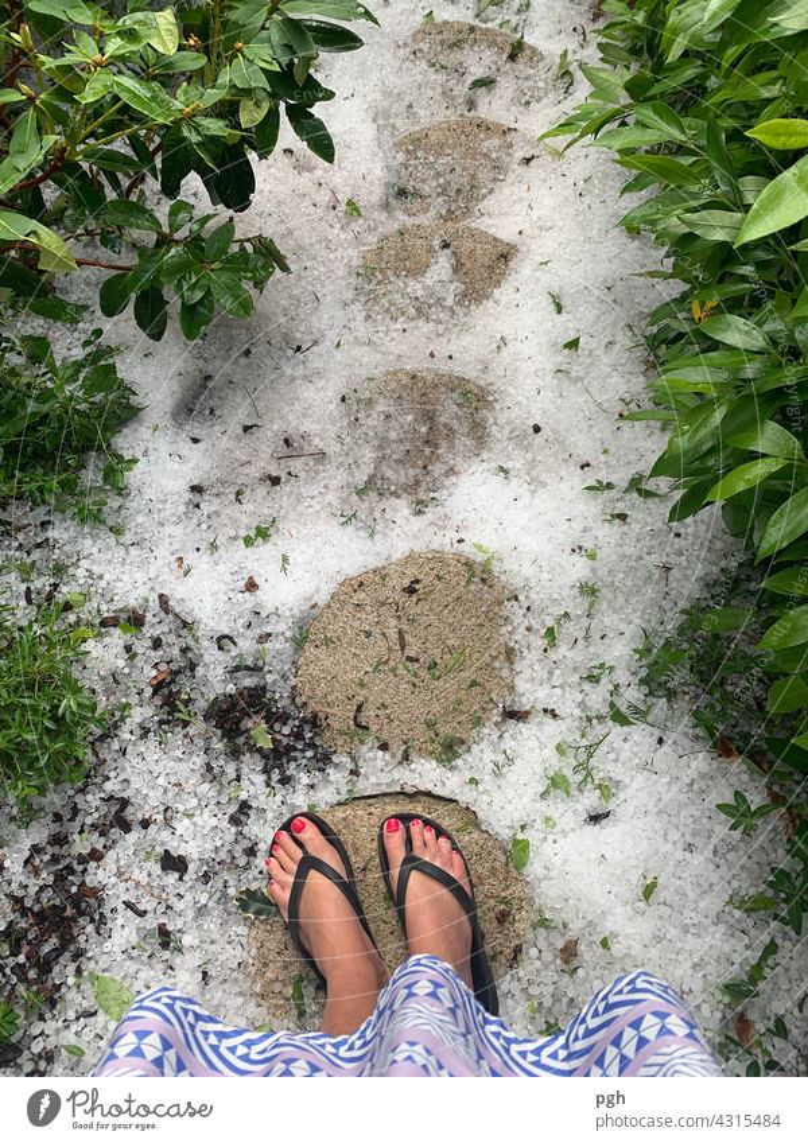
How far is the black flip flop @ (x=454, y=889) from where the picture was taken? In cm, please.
118.1 centimeters

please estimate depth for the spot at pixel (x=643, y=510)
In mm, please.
1342 millimeters

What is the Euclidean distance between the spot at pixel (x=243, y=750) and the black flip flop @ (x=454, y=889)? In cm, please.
27.3 centimeters

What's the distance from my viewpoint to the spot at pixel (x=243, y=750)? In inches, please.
49.0 inches

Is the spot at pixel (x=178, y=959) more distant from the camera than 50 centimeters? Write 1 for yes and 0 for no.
1

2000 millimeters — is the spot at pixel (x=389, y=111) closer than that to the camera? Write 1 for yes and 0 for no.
1

